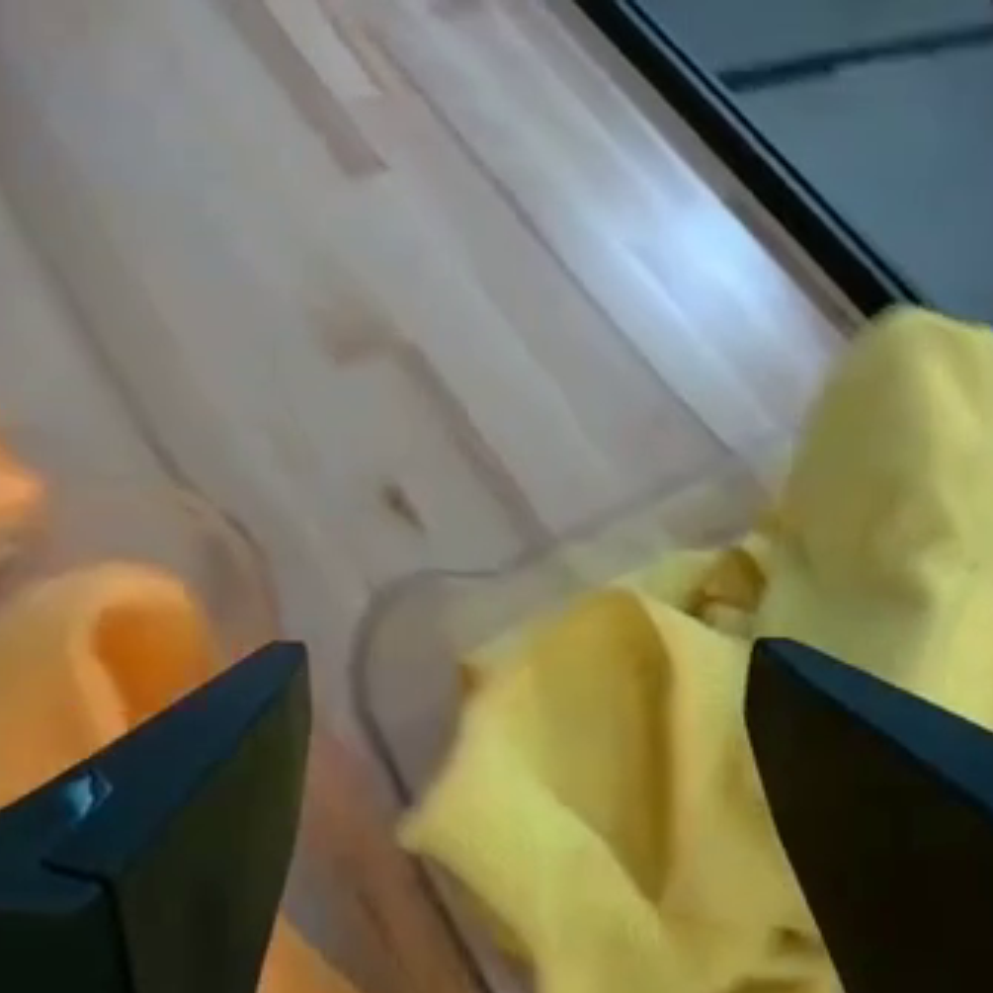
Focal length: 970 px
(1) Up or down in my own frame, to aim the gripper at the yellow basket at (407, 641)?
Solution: down
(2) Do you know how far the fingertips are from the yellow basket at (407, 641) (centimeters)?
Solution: 24.1 cm
